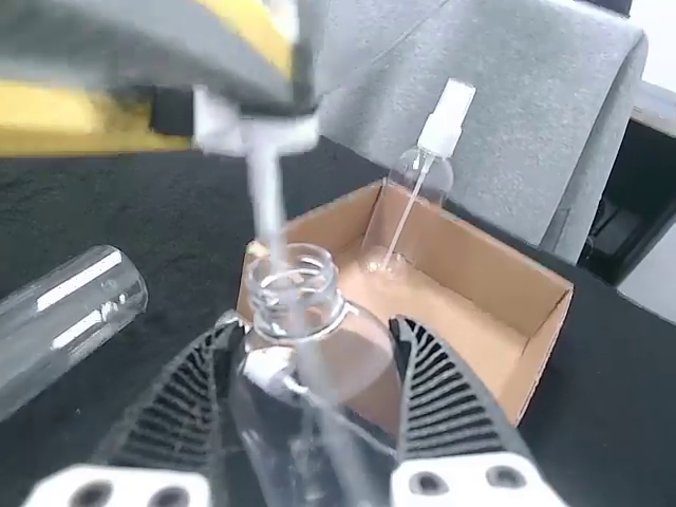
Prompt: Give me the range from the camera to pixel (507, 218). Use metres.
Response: That's 0.610 metres.

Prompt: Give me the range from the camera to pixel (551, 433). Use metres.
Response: That's 0.276 metres.

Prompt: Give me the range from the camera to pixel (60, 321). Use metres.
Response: That's 0.217 metres.

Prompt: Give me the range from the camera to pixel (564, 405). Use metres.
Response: That's 0.296 metres.

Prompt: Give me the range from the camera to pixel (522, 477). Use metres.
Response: That's 0.078 metres.

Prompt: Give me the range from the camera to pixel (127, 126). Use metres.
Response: That's 0.088 metres.

